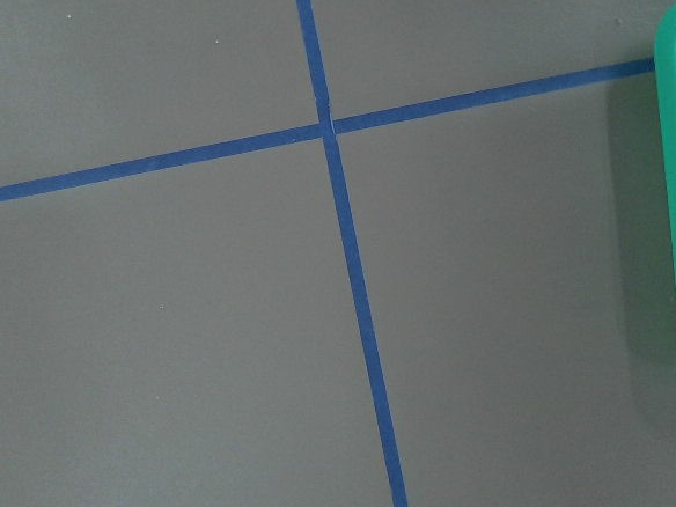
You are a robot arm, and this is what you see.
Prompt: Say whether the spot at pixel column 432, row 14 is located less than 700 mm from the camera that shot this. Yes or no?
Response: Yes.

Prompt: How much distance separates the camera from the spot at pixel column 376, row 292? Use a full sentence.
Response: Looking through the camera, the spot at pixel column 376, row 292 is about 402 mm away.

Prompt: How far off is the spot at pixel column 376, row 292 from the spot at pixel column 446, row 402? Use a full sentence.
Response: Measured point to point, the spot at pixel column 446, row 402 and the spot at pixel column 376, row 292 are 93 mm apart.

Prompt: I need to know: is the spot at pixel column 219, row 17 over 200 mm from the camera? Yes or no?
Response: Yes.

